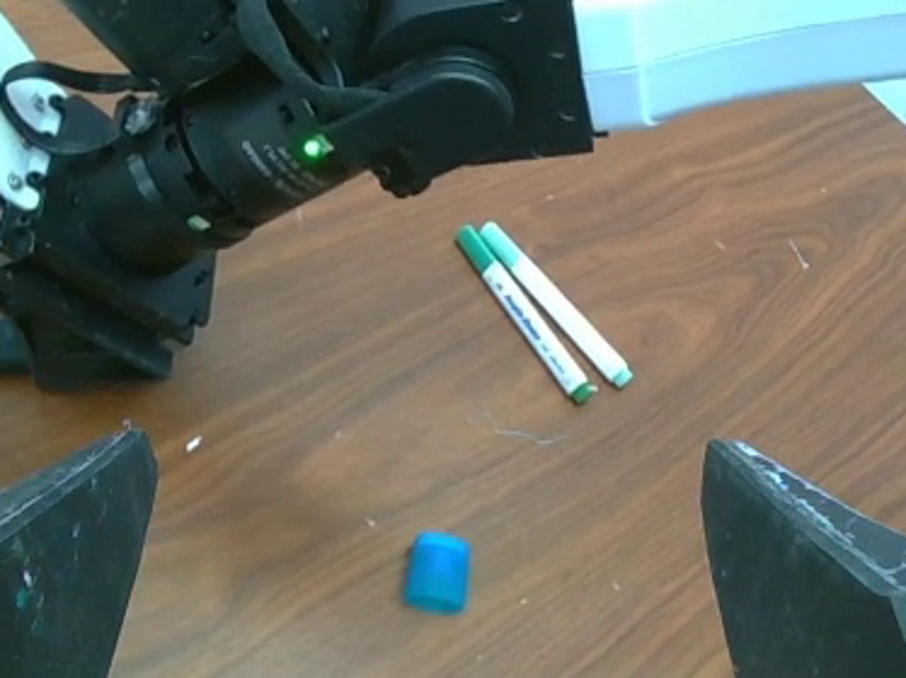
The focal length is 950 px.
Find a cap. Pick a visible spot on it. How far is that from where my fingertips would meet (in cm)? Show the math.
Where the fingertips would meet: pixel (423, 459), depth ≈ 14.8 cm
Cap: pixel (442, 555), depth ≈ 41.8 cm
Ahead = object depth − fingertip depth = 41.8 − 14.8 = 27.0 cm
Right of the fingertips ≈ -0.7 cm
Down from the fingertips ≈ 8.7 cm
Total distance = √(ahead² + right² + down²) = √(27.0² + (-0.7)² + 8.7²) = 28.4 cm
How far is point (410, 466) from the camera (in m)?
0.456
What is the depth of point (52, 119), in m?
0.337
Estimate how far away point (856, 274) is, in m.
0.646
